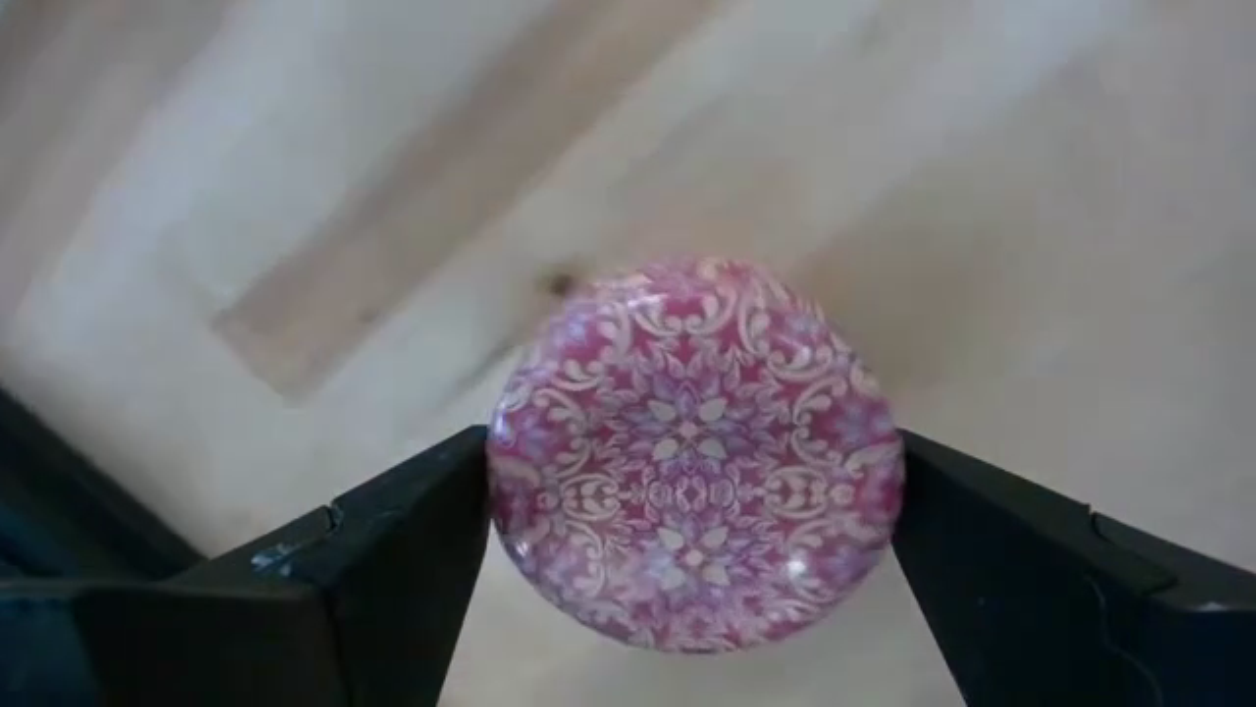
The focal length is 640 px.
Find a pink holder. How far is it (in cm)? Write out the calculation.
Position in the image: (695, 448)
Edges: (530, 353), (865, 573)
Span in pixels = √((865 − 530)² + (573 − 353)²) = 401 px
Real span ≈ 5.7 cm
Distance from the camera = focal length × real span / span in pixels = 640 × 5.7 / 401 = 9.1 cm
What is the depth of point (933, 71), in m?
0.108
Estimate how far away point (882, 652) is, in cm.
14.7
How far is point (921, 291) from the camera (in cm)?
12.0
